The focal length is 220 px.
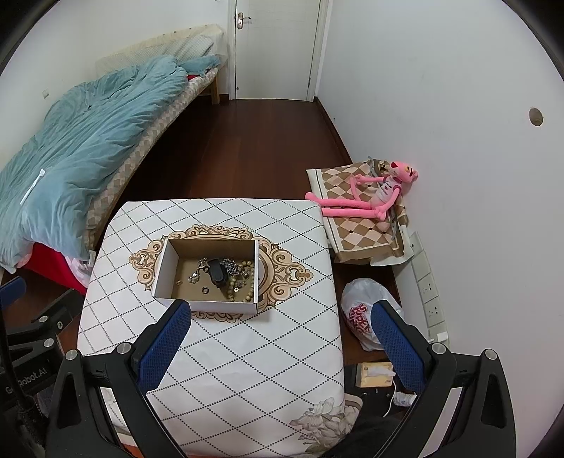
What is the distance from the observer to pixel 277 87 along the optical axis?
190.9 centimetres

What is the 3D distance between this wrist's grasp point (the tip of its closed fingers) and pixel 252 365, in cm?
27.1

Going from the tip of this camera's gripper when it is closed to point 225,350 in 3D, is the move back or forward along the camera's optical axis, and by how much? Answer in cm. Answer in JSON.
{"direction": "forward", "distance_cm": 20.9}

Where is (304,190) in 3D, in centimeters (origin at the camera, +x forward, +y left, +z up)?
(122.0, -13.5, 28.3)

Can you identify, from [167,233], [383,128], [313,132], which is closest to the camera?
[167,233]

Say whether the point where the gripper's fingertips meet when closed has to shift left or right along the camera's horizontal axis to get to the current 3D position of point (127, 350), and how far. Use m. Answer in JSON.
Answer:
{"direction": "left", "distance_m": 0.062}

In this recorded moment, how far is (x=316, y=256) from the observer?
45.8 centimetres

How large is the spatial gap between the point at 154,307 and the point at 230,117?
1.846 m

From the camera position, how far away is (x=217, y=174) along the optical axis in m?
1.244

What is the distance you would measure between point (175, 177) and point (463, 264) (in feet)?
4.848

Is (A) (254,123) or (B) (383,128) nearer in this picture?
(B) (383,128)

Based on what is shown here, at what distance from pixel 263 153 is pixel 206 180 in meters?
0.442

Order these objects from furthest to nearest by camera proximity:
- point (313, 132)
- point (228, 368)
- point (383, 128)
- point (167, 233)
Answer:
point (313, 132)
point (383, 128)
point (167, 233)
point (228, 368)

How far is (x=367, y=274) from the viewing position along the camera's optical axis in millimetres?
897

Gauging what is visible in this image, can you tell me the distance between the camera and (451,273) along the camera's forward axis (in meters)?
0.505

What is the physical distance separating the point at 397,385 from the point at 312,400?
583mm

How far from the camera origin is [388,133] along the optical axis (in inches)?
32.33

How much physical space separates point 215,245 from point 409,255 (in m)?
0.683

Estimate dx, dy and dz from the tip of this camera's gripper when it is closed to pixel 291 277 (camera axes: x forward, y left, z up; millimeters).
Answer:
(299, -21, -38)

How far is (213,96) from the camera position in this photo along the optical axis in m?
1.821

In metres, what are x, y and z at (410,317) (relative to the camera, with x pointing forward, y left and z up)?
(0.690, -0.500, -0.301)

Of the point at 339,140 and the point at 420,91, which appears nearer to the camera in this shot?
the point at 420,91

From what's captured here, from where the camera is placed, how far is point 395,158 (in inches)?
31.55

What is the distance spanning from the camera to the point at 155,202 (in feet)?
1.689

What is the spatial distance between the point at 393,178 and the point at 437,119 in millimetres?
302

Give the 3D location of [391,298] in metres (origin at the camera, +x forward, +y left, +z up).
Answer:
(0.698, -0.406, -0.216)

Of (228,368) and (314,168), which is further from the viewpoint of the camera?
(314,168)
